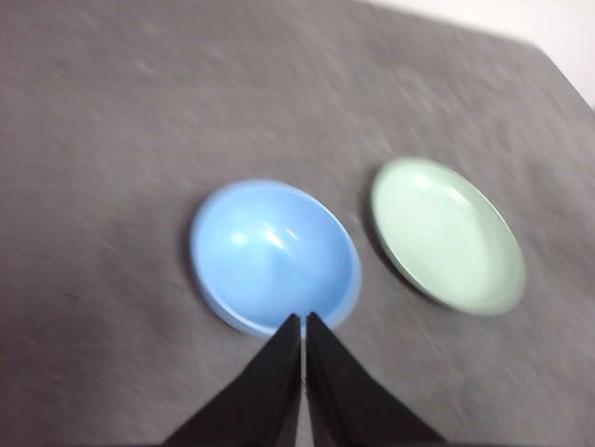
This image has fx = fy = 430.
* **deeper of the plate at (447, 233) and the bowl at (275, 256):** the plate
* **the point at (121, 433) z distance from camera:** 27.4 centimetres
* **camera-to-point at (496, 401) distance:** 40.9 centimetres
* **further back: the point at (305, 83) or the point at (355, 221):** the point at (305, 83)
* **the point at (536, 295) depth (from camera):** 52.1 centimetres
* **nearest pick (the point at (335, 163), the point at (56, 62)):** the point at (56, 62)
